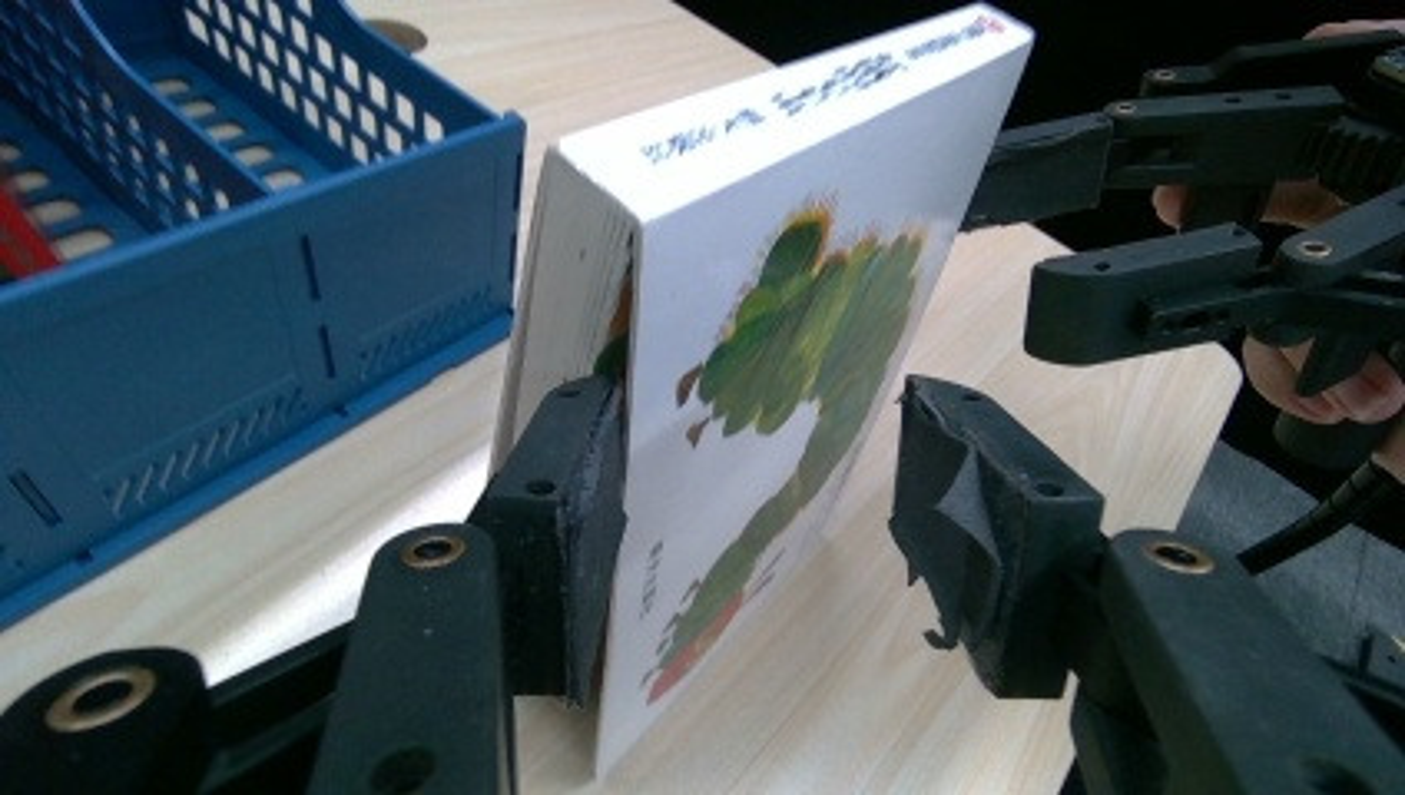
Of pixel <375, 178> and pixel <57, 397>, pixel <57, 397> is lower.
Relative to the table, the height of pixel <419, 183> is 85 mm.
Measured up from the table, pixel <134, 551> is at 0 mm.
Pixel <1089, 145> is 158 mm above the table.
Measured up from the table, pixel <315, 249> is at 76 mm.
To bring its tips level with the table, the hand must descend 141 mm.
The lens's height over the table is 226 mm.
